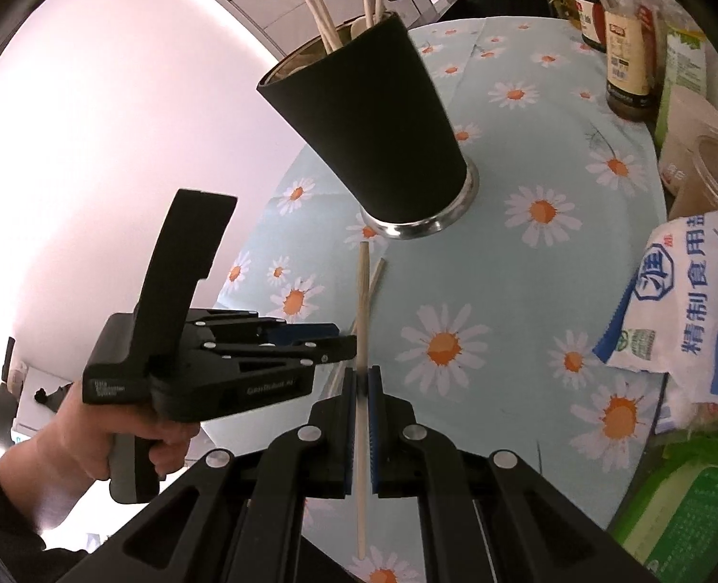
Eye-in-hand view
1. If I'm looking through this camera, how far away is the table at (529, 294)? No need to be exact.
Approximately 0.17 m.
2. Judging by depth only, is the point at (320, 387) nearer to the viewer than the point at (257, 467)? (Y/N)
N
